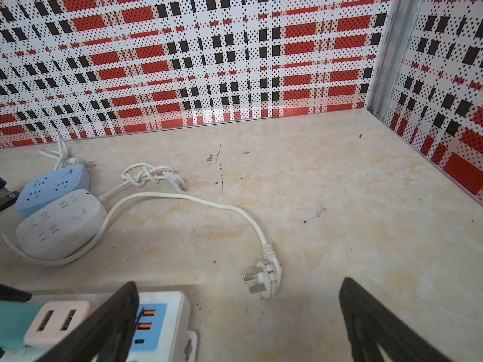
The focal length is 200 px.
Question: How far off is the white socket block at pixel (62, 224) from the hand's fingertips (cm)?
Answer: 30.7 cm.

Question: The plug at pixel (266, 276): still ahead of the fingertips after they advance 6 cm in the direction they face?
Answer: Yes.

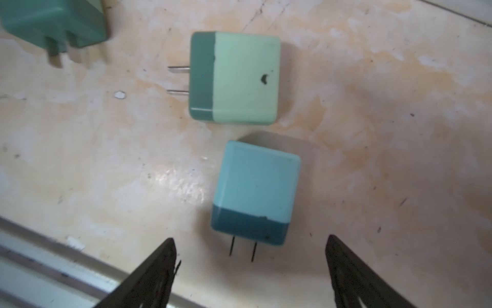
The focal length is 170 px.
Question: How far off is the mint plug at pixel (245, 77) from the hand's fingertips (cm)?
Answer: 8.4 cm.

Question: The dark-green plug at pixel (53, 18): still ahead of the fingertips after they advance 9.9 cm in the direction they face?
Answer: No.

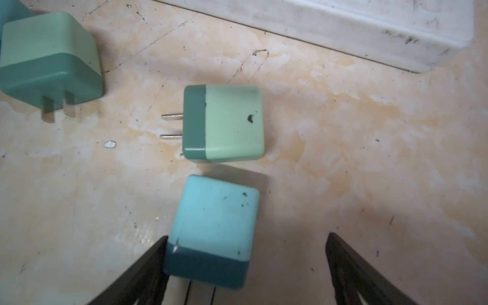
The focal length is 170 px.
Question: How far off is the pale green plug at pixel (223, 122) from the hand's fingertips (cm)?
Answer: 6.5 cm.

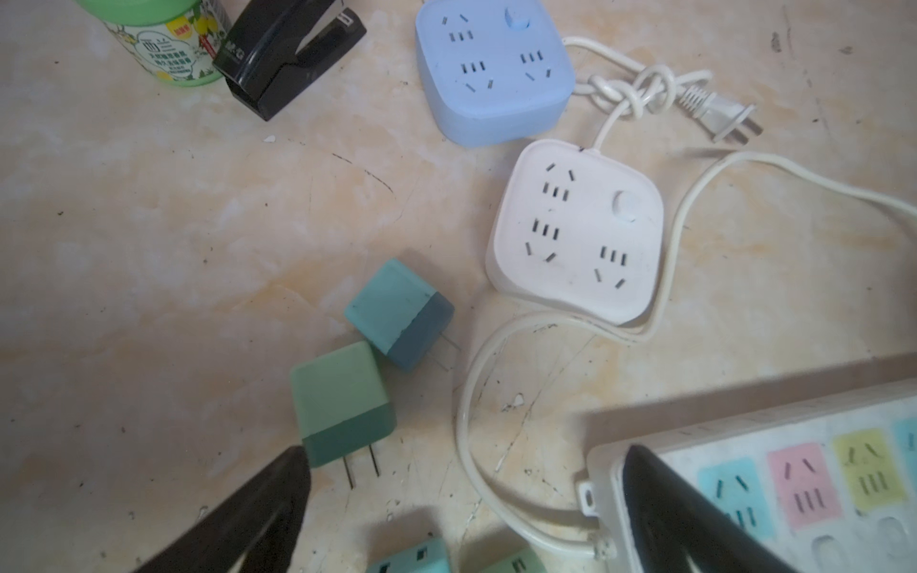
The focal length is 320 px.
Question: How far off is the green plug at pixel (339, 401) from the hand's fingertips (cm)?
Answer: 8.4 cm.

